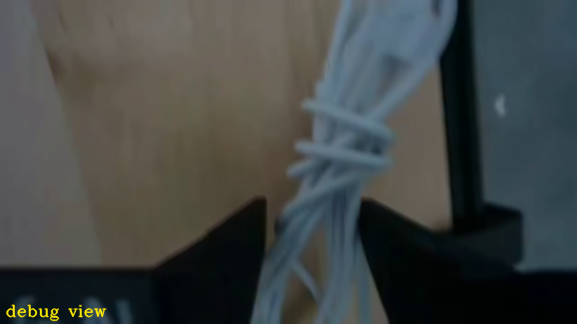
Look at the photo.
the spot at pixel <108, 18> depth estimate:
11.1 cm
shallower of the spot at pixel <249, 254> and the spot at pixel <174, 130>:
the spot at pixel <249, 254>
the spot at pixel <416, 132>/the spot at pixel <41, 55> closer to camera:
the spot at pixel <41, 55>
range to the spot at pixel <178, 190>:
12.6 cm
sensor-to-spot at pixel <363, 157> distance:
10.3 cm
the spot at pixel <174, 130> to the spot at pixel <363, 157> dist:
7.8 cm
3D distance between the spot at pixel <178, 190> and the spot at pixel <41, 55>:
7.0 cm
